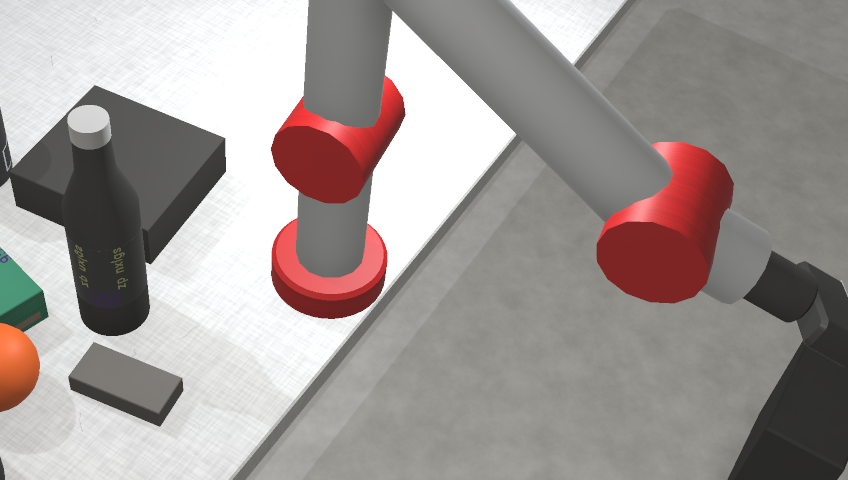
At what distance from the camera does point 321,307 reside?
3.456 ft

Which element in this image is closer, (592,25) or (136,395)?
(136,395)

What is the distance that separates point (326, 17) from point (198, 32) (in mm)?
499

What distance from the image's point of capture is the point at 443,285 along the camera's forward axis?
230.3cm

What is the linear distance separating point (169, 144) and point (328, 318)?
0.753 feet

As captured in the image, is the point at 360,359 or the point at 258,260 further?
the point at 360,359

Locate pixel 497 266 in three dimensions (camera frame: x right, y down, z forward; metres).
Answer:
(0.145, 0.052, 2.349)

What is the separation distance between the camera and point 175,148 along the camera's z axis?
3.676 feet

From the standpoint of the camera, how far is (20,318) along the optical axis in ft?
3.313

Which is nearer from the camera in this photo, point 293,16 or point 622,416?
point 293,16

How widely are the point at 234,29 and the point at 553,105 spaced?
60.1 centimetres

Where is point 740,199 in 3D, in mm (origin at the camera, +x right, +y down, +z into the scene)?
(676, -86, 2546)

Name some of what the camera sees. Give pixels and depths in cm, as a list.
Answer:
- box (145, 156): 110.9 cm
- block (126, 384): 97.9 cm

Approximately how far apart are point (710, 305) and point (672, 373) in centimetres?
19.6

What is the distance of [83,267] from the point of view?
0.966m

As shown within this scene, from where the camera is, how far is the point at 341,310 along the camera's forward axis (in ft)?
3.475

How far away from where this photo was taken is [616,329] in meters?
2.280

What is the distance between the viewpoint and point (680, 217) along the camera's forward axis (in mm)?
810
